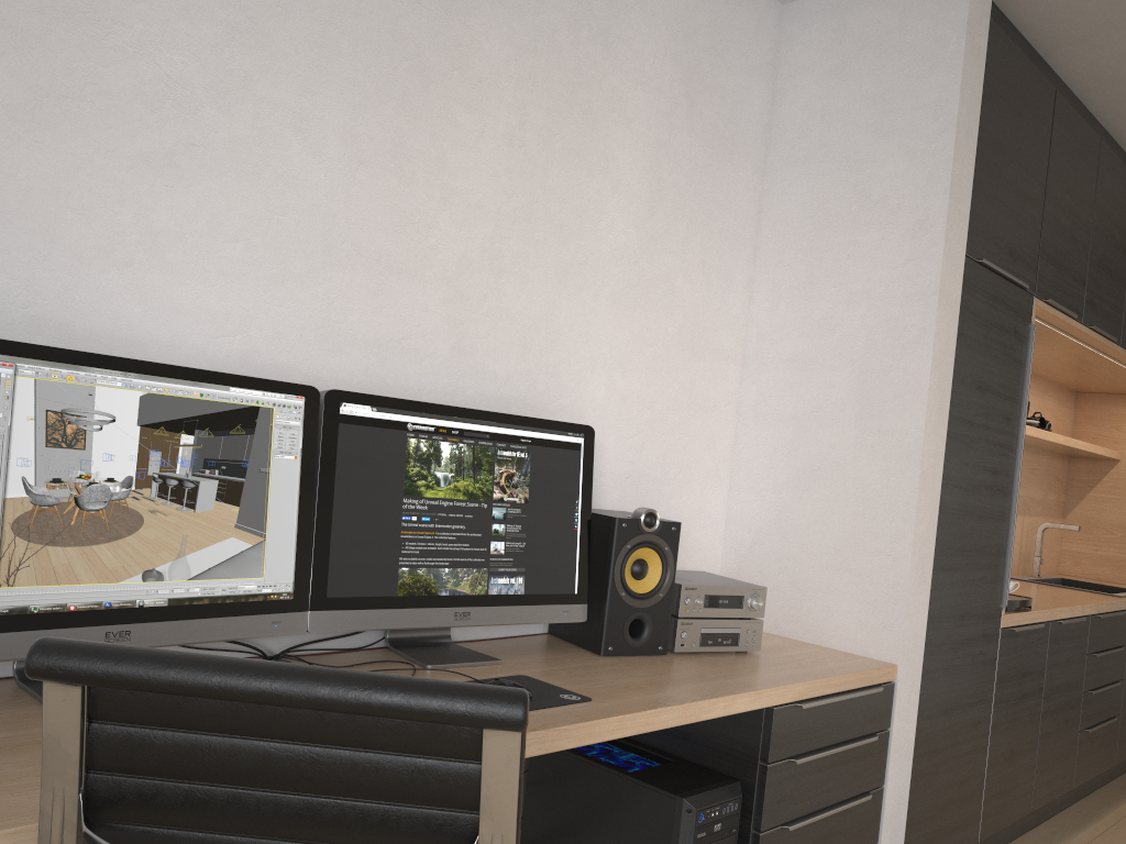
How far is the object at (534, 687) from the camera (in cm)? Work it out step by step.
Edge pixels: (477, 680), (590, 700)
True size: about 21.6 cm
Size in pixels = sqrt((590 - 477)^2 + (700 - 680)^2) = 115 px
Focal length: about 980 px
Depth = focal length * true size / size in pixels = 980 * 21.6 / 115 = 184.1 cm
